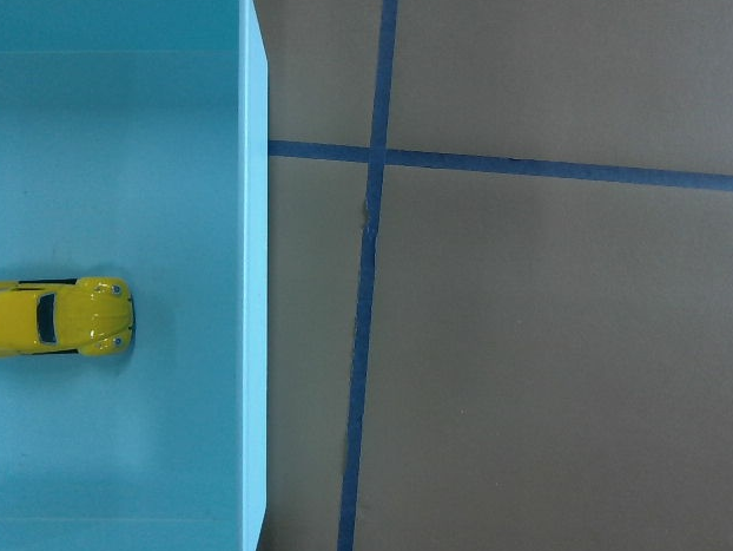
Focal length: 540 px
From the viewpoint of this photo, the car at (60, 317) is 32.0 centimetres away.
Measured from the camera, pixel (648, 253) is 35.6 centimetres away.
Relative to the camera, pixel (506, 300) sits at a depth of 35.6 centimetres.
